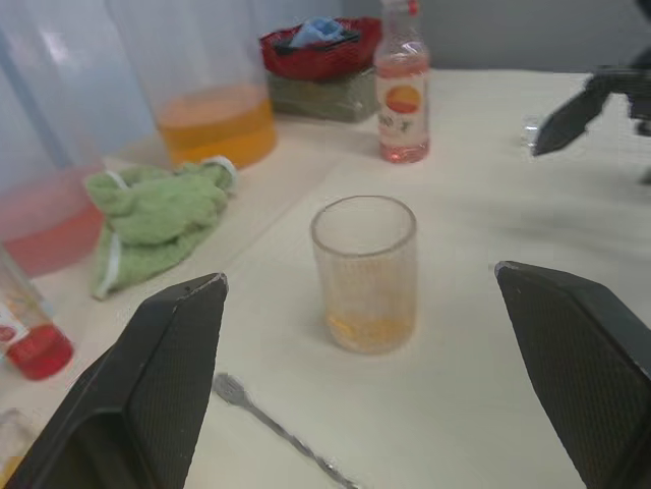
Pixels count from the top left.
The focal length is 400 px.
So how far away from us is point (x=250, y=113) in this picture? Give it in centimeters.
51.8 centimeters
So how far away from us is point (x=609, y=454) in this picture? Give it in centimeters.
6.3 centimeters
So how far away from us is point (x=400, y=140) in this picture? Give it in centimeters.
48.4 centimeters
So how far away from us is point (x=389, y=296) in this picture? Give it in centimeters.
25.9 centimeters
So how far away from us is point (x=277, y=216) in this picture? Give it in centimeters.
45.3 centimeters
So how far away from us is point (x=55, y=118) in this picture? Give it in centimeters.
38.7 centimeters
